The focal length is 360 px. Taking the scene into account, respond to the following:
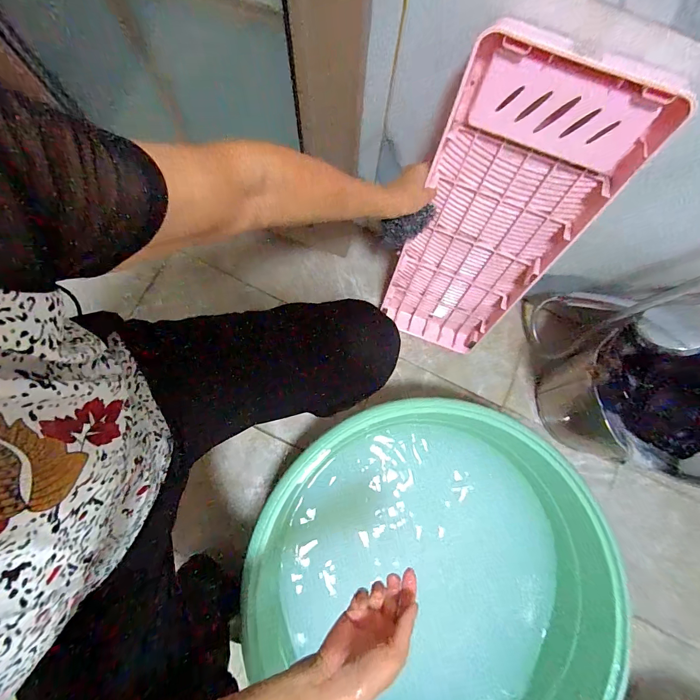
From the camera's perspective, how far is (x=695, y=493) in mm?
866

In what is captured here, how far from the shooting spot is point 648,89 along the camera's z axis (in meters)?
0.38

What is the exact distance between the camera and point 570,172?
500 millimetres

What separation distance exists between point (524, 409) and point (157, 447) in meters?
0.80

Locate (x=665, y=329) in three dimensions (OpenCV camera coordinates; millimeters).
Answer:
(493, -32, 566)

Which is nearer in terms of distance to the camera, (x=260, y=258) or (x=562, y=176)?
(x=562, y=176)

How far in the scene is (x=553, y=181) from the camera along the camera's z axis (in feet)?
1.71

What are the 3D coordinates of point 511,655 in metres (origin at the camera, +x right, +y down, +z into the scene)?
(0.339, 0.642, 0.750)

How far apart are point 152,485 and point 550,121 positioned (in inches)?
25.81

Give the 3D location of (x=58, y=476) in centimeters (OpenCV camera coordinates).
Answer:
(-18.4, 8.0, 22.6)

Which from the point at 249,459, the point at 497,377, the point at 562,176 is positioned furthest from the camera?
the point at 497,377

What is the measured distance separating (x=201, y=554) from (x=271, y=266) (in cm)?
69.8

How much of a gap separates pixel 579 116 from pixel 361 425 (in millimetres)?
540

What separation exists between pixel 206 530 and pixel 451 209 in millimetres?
811

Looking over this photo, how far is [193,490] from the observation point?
0.80 metres

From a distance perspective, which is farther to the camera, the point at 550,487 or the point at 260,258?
the point at 260,258

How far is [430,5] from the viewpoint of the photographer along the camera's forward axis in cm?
44.3

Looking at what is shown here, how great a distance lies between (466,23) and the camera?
44.2cm

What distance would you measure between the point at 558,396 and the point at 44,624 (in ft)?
2.99

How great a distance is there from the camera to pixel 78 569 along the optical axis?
0.875 ft

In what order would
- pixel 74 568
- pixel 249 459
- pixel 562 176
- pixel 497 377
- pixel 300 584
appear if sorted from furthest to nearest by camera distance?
pixel 497 377 > pixel 249 459 > pixel 300 584 > pixel 562 176 > pixel 74 568

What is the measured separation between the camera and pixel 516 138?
484 mm

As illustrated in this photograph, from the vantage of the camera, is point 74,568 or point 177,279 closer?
point 74,568
